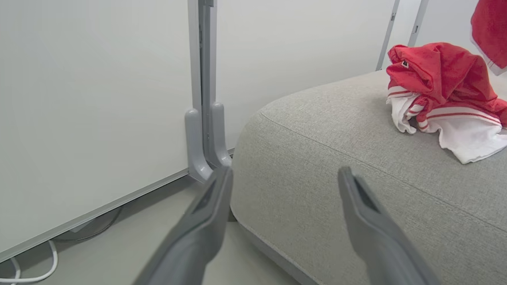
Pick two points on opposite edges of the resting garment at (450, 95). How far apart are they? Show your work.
Physical size ≈ 11.3 cm
Edge pixels: (432, 133), (471, 54)
Size in pixels = √((471 − 432)² + (133 − 54)²) = 88 px
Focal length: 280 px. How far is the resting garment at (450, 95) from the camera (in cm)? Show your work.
Depth = focal length × physical size / size in pixels = 280 × 11.3 / 88 = 36.0 cm
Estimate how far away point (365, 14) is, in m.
1.123
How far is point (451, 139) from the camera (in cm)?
37.8
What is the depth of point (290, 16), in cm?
80.6
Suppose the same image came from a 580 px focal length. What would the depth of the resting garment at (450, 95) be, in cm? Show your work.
Depth = focal length × physical size / size in pixels = 580 × 11.3 / 88 = 74.5 cm
